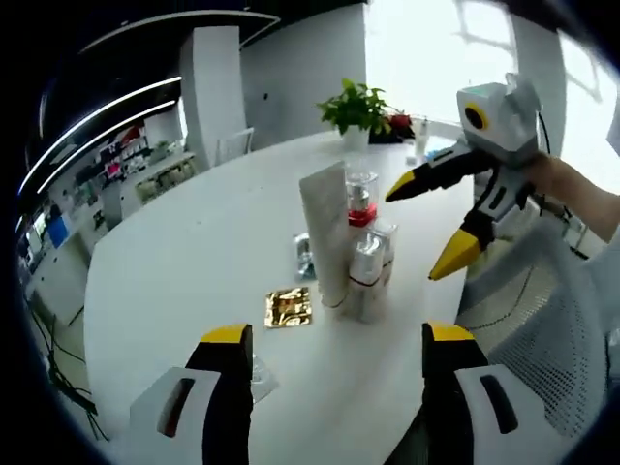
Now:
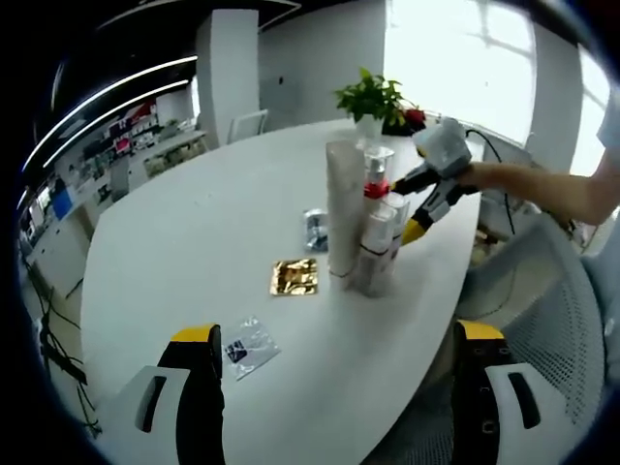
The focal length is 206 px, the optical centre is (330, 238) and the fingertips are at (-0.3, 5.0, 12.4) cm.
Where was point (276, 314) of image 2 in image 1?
[273, 347]
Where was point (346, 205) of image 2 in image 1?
[330, 238]
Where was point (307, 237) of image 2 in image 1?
[298, 264]
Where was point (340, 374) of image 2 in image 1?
[339, 404]
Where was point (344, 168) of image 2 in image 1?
[323, 200]
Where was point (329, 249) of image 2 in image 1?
[319, 280]
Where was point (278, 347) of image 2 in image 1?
[277, 381]
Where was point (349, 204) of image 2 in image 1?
[333, 236]
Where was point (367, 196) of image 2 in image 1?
[353, 224]
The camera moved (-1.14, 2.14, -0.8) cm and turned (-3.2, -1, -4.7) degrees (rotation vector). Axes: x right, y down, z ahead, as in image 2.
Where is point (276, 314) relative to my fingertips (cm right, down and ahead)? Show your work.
In image 1: (273, 347)
Lens distortion: too large to triangulate
Depth ≈ 23.5 cm
Right of the camera ≈ -6.6 cm
Down from the camera ≈ 9.3 cm
From the fingertips = (right, down, depth) - fingertips = (-6.6, 9.3, 23.5) - (-0.3, 5.0, 12.4) = (-6.3, 4.3, 11.1) cm
If I closed now, would that point be between the fingertips? no
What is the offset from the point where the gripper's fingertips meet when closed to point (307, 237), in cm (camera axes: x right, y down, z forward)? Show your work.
In image 1: (298, 264)
Lens distortion: small
Corrected for the turn = (298, 264) rotated by (3.2, 1, 4.7) degrees = (300, 250)
Disparity in y = 250 - 237 = 13 px
Pixels from centre = 250 - 238 = 12 px
Depth = (focal length · move down - pixels from centre · move ahead) / disparity = (206 · 2.14 - 12 · (-0.8)) / 13 = (440.84 - (-9.6)) / 13 = 450.44 / 13 = 34.6 cm
Right of the camera = (x - centre x) · depth / focal length = (307 - 330) · 34.6 / 206 = -3.9 cm
Down from the camera = (y - centre y) · depth / focal length = (237 - 238) · 34.6 / 206 = -0.2 cm
From the fingertips = (right, down, depth) - fingertips = (-3.9, -0.2, 34.6) - (-0.3, 5.0, 12.4) = (-3.6, -5.2, 22.2) cm
If I closed now, would that point be between the fingertips? no
